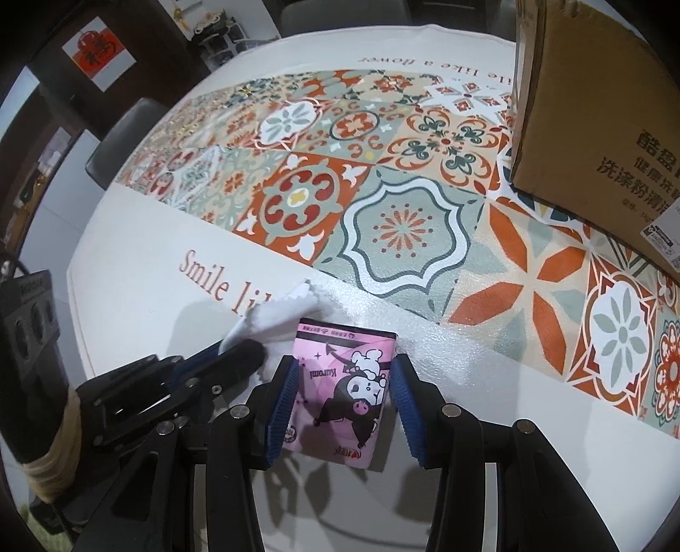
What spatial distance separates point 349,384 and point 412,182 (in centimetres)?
14.5

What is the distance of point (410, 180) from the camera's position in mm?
176

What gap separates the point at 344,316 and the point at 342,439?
7.2 cm

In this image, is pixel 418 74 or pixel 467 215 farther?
pixel 418 74

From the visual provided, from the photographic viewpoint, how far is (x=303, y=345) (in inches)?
5.01

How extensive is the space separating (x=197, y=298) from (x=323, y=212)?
126mm

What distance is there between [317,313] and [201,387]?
0.263ft

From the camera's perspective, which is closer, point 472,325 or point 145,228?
point 472,325

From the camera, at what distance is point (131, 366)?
125 millimetres

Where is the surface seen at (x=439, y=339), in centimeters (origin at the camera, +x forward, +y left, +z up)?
(13.7, -5.3, -2.6)

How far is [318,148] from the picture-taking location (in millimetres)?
215

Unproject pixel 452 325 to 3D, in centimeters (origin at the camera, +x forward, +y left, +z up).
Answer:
(13.7, -6.1, -1.8)

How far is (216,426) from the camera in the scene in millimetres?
68

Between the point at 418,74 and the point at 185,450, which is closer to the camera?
the point at 185,450

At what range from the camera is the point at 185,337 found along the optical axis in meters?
0.188

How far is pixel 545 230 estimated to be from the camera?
13.6 cm

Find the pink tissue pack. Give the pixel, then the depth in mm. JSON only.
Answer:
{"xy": [344, 387], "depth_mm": 116}

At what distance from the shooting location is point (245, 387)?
157mm
